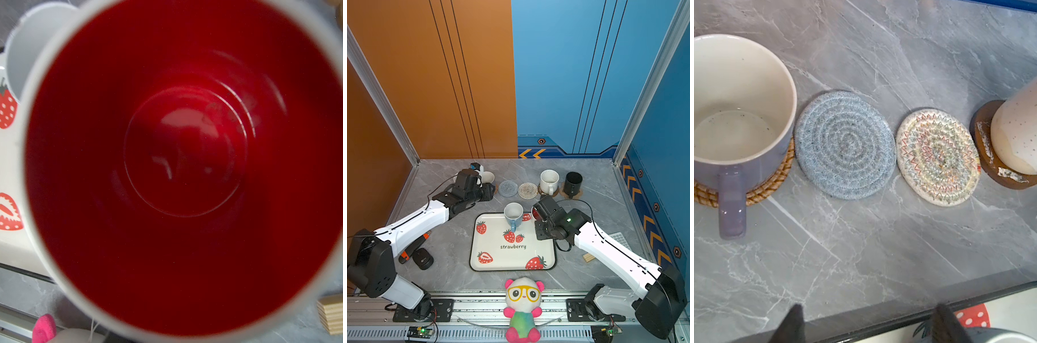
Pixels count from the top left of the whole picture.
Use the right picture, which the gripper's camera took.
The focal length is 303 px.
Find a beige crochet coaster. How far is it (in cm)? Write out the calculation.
Position in the image: (938, 156)
Opposite edges: (914, 111), (960, 203)
Span in pixels = √((960 - 914)² + (203 - 111)²) = 103 px
Physical span ≈ 10.7 cm
Distance from the camera = focal length · physical span / span in pixels = 303 · 10.7 / 103 = 31.5 cm
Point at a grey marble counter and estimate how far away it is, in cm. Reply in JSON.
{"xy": [916, 241], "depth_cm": 29.6}
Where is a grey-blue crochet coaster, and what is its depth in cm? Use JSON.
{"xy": [844, 144], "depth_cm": 30.2}
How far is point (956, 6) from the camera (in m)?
0.46
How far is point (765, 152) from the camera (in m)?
0.18
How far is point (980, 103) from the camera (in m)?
0.40
